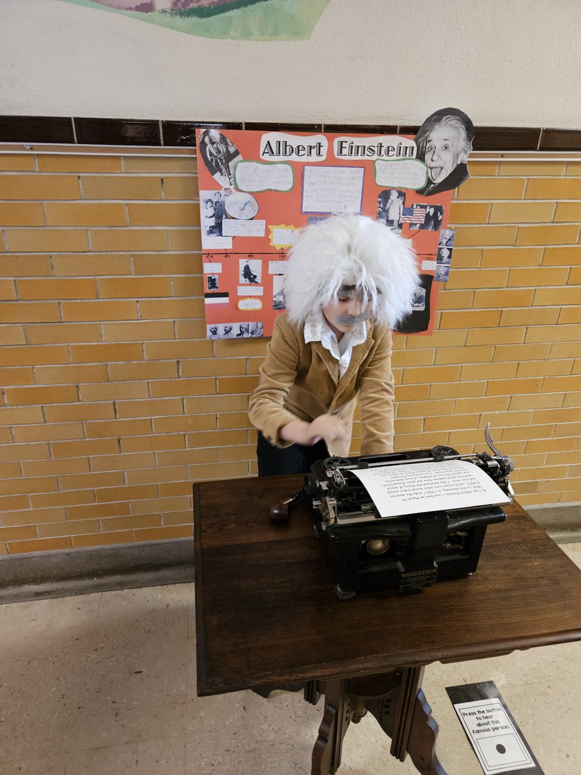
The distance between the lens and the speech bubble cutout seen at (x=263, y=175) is 5.0 ft.
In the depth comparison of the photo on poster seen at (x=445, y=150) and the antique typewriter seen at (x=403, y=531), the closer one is the antique typewriter.
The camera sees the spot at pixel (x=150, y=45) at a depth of 4.6 ft.
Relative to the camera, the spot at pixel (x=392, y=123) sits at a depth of 5.0 ft.
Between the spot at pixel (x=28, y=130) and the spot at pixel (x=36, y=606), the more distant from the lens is the spot at pixel (x=36, y=606).
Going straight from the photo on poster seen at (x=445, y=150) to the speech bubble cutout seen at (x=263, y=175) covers 1.5 ft.
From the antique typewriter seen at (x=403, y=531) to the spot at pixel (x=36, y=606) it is 4.2 ft.
